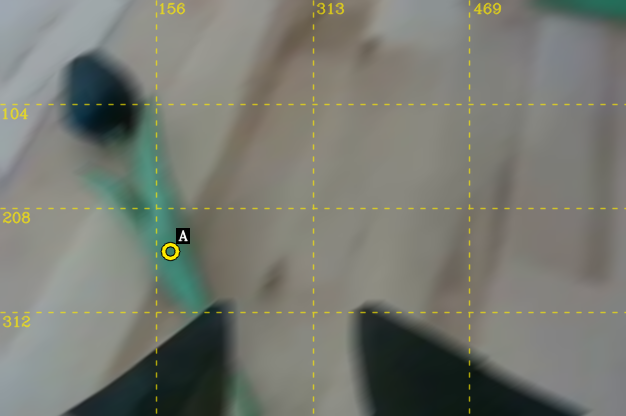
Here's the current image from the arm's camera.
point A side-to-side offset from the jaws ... 0.045 m left
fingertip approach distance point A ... 0.093 m
